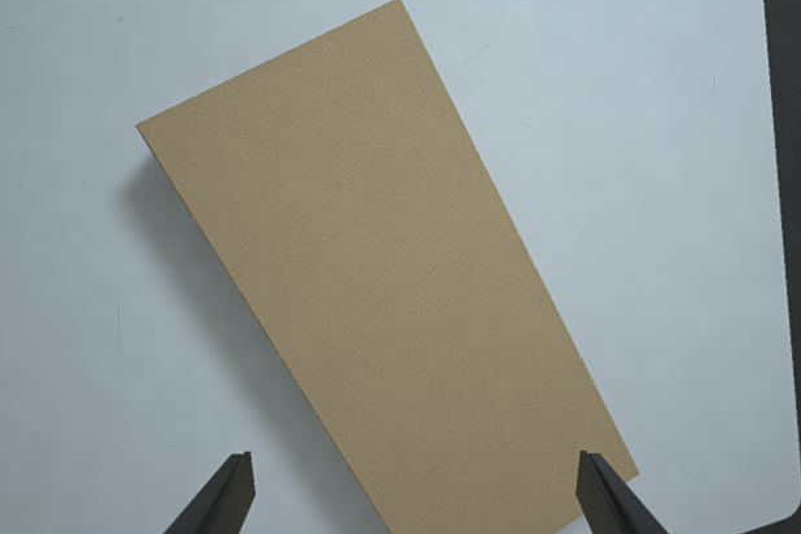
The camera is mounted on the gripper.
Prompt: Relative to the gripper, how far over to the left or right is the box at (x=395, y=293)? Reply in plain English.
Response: Looks like 0.9 cm left.

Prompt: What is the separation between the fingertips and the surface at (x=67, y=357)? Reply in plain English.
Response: Something like 19.1 cm.

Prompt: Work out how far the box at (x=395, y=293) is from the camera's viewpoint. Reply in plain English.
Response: Around 22.8 cm.

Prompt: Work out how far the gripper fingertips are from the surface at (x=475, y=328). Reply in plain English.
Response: My estimate: 11.3 cm.

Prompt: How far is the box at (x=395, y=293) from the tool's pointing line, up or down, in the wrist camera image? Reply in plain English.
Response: Go 1.3 cm up.

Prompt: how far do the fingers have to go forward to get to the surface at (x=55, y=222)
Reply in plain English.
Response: Roughly 11.6 cm.

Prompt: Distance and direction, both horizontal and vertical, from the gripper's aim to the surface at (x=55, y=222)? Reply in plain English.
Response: Just 16.2 cm left and 4.4 cm up.

